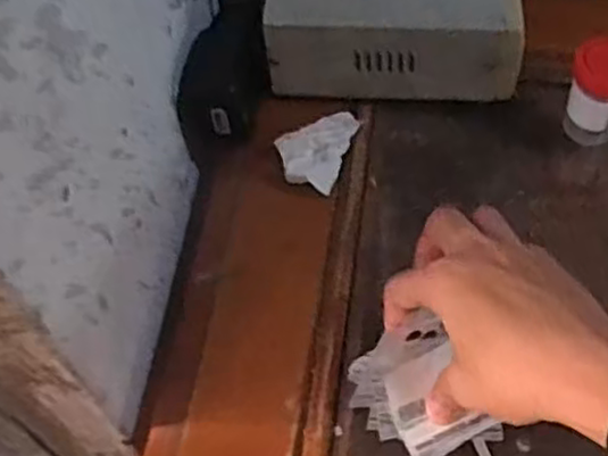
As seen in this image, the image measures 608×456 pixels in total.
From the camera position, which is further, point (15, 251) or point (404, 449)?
point (404, 449)

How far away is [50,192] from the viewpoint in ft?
1.215

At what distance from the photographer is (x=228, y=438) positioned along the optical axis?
46.5cm

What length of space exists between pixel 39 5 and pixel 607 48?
0.343 metres

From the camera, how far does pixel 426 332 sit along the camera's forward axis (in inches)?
17.56

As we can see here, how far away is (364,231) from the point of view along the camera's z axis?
536 millimetres

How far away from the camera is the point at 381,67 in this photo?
1.803ft

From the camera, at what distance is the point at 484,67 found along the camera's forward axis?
542 millimetres

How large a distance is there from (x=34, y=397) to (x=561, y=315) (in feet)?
0.895

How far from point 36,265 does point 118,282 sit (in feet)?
0.333

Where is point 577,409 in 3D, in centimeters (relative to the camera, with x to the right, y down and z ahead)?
(11.8, 7.9, 34.1)

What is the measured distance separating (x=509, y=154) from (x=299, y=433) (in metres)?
0.257

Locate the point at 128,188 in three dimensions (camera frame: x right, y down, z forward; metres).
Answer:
(-0.096, -0.023, 0.472)

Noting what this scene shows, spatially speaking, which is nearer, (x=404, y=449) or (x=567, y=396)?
(x=567, y=396)

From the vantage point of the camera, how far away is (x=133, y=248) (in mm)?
483

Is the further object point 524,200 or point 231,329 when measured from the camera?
point 524,200

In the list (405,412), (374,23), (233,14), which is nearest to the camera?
(405,412)

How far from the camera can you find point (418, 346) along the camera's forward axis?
44.7 centimetres

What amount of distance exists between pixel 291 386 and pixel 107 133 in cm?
17.3

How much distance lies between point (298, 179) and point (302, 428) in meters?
0.160

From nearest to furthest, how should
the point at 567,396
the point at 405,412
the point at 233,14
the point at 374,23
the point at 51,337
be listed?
the point at 567,396
the point at 51,337
the point at 405,412
the point at 374,23
the point at 233,14

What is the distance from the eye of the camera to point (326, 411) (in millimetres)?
471

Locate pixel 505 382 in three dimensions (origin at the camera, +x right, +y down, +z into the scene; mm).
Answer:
(92, 71, 367)
